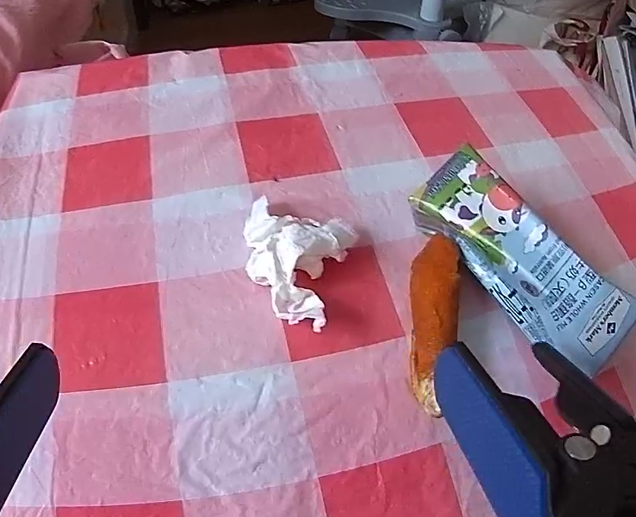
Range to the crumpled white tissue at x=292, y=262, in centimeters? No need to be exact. The z-distance from the camera to the crumpled white tissue at x=292, y=262 is 21 cm.
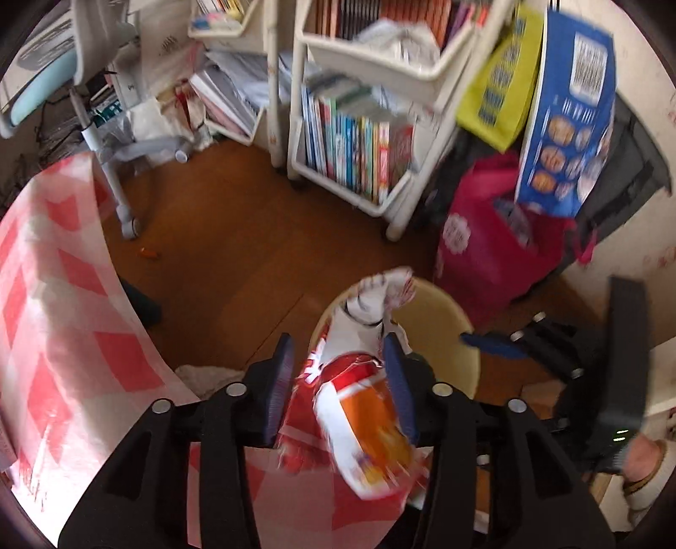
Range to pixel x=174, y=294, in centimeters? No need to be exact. The z-distance from the camera to pixel x=174, y=294 is 49 cm.
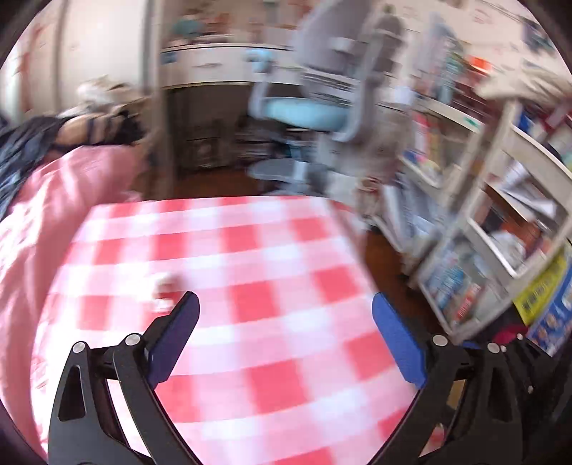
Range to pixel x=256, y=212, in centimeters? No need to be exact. The z-distance from the camera to pixel x=256, y=212 is 37 cm.
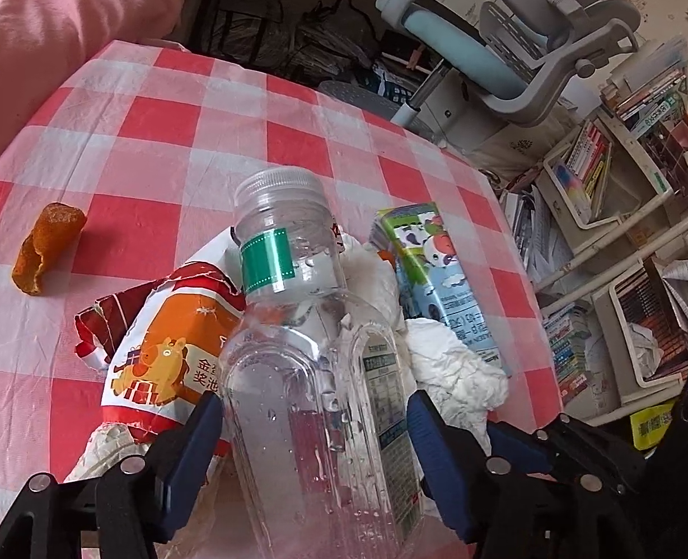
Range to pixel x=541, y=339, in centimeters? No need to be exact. The z-distance from the camera to pixel x=541, y=339 is 31 cm.
